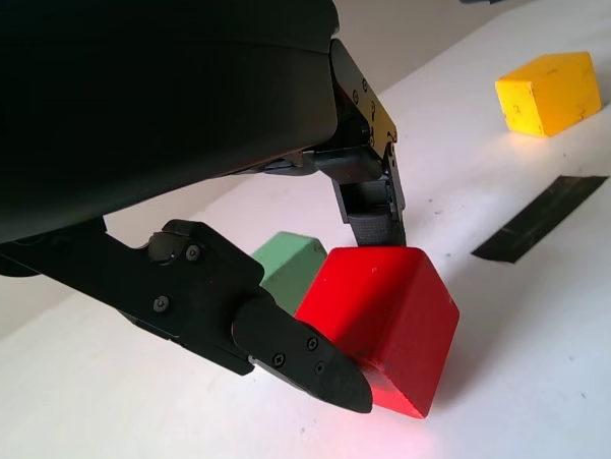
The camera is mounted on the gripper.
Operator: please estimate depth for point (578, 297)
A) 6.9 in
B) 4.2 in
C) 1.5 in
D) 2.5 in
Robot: A
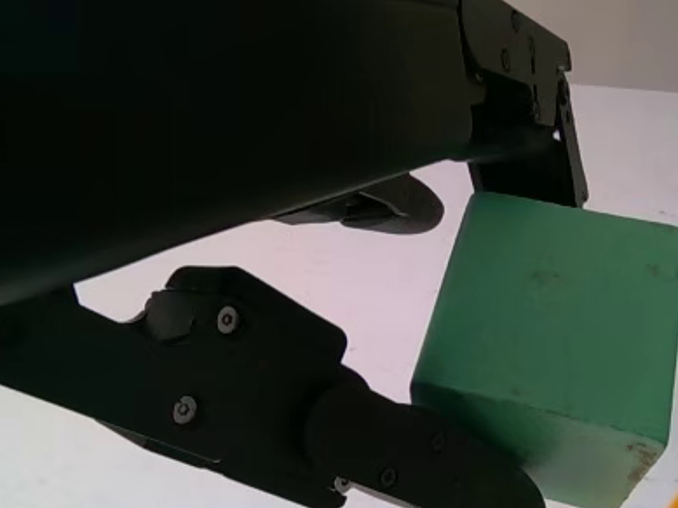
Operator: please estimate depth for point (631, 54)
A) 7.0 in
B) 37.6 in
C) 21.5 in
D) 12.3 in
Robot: C
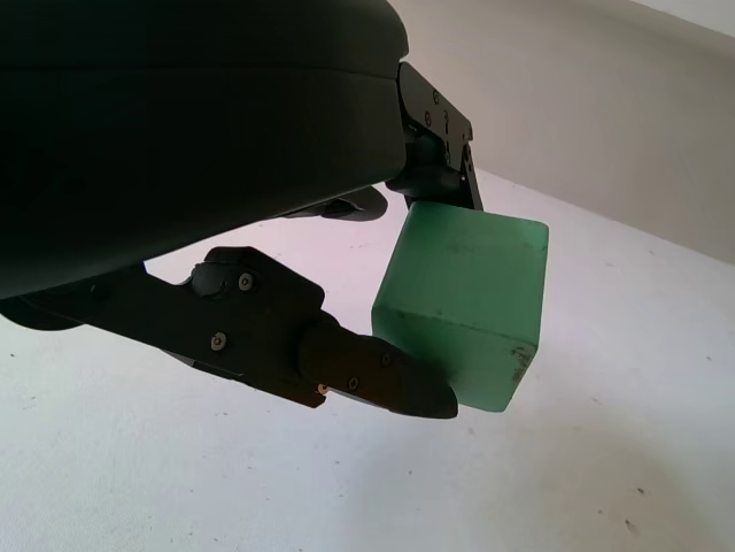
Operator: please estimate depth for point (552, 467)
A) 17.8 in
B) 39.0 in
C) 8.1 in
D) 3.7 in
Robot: C
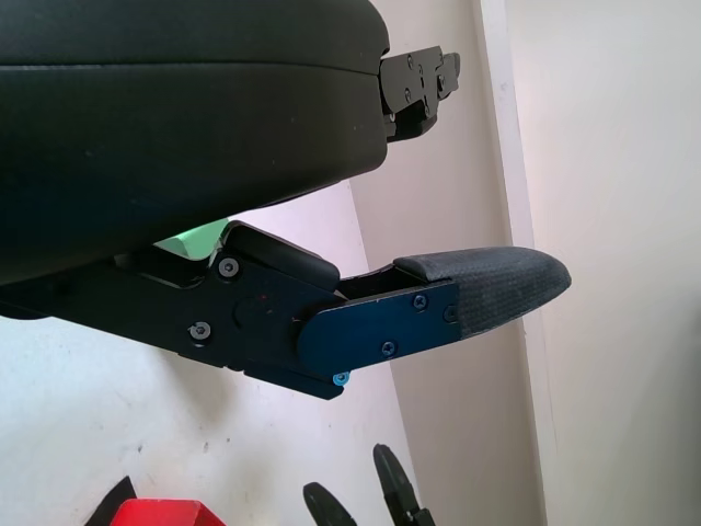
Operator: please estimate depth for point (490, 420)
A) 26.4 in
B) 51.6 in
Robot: A
